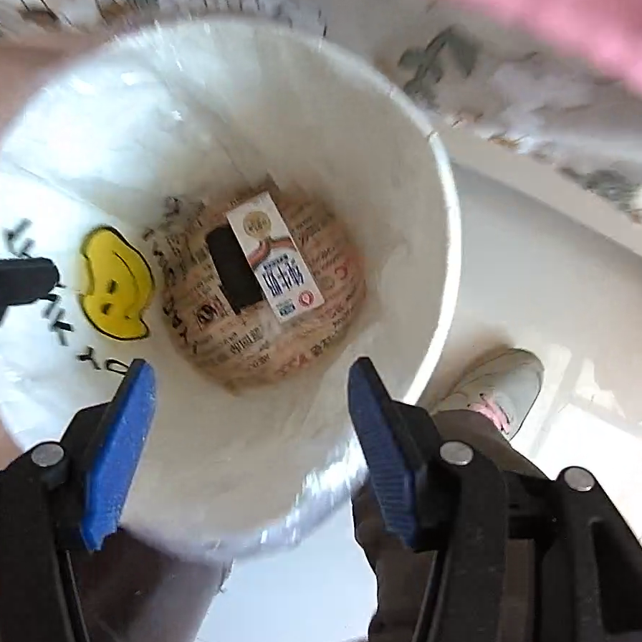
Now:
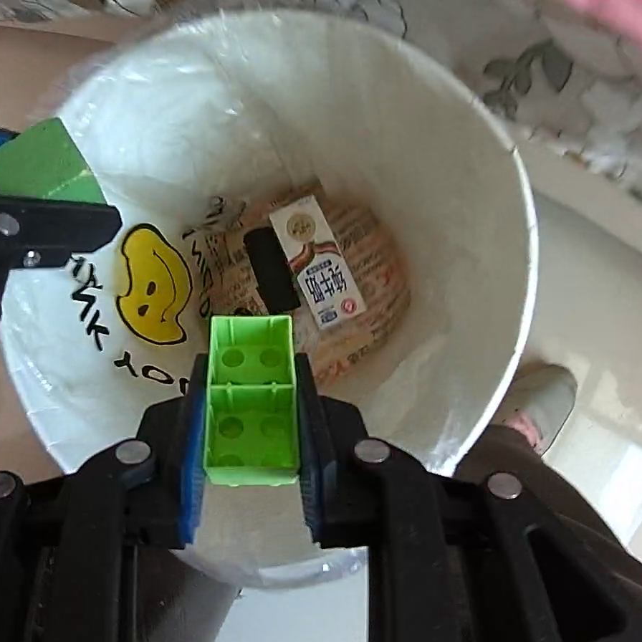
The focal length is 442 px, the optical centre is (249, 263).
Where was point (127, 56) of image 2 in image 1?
[73, 70]
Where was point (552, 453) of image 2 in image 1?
[522, 438]
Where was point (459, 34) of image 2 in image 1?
[372, 29]
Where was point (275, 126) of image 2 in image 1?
[221, 128]
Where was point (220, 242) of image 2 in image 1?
[182, 242]
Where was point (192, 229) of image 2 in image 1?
[151, 230]
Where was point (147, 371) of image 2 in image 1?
[110, 365]
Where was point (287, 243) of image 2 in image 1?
[244, 240]
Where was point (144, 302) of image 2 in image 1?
[107, 301]
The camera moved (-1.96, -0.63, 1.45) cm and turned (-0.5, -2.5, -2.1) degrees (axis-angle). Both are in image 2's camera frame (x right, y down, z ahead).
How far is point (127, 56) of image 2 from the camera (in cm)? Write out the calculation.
In image 1: (73, 70)
Lens distortion: too large to triangulate
Depth by eye ≈ 18.4 cm
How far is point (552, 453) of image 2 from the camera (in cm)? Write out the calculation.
In image 1: (522, 438)
Lens distortion: too large to triangulate
Depth by eye ≈ 37.6 cm
